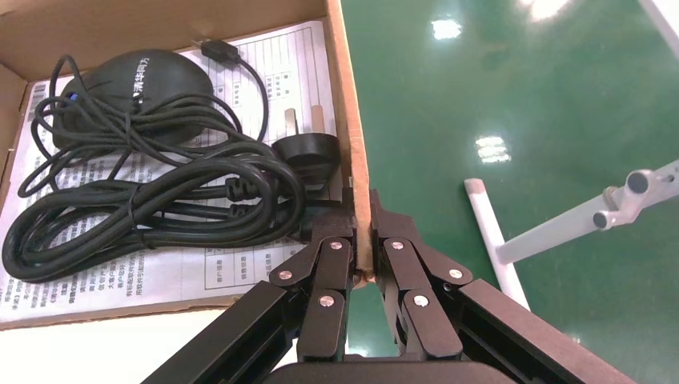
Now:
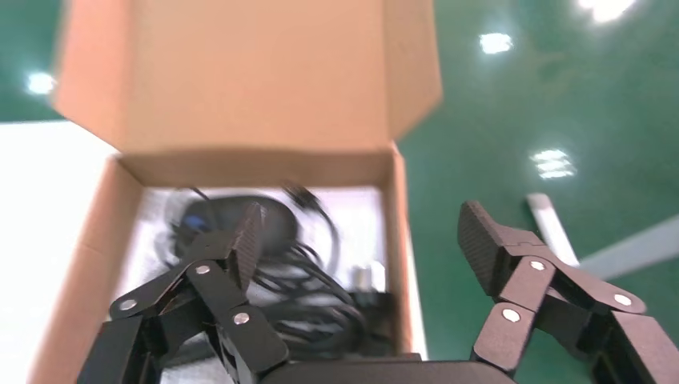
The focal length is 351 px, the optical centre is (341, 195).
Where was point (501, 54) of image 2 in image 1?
[450, 40]
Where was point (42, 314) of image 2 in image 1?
out of view
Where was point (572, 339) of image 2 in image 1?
on the gripper
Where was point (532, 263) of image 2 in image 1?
on the gripper
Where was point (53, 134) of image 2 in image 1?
out of view
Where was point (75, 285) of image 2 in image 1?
out of view
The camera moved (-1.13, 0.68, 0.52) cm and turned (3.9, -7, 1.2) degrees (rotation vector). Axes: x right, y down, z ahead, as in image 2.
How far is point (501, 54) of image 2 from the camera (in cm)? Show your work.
In image 1: (450, 40)
Lens distortion: small
With the camera's turn undone = (450, 40) rotated by (-3.9, 7, -1.2) degrees = (492, 59)
Disparity in x = 492 - 501 = -9 px, too small to triangulate
Depth by eye ≈ 42.3 cm
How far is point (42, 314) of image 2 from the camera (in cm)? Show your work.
In image 1: out of view, so can't triangulate
Depth by eye ≈ 26.9 cm
